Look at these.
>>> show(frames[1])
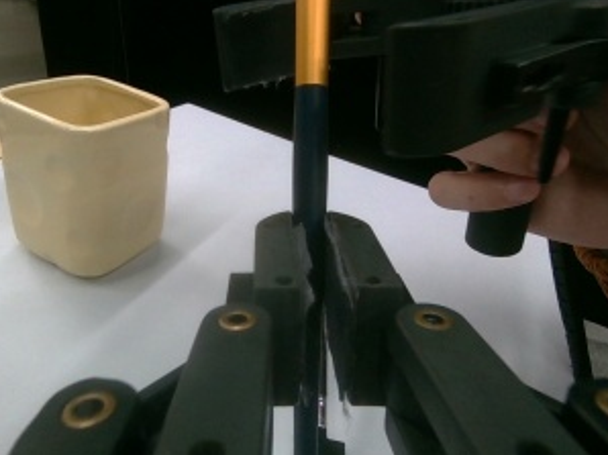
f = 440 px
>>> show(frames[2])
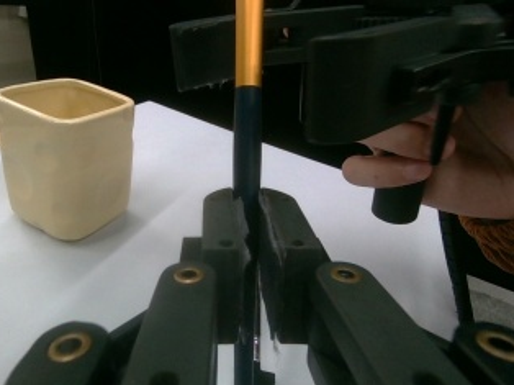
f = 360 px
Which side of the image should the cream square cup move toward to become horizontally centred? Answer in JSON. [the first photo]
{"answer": "right"}
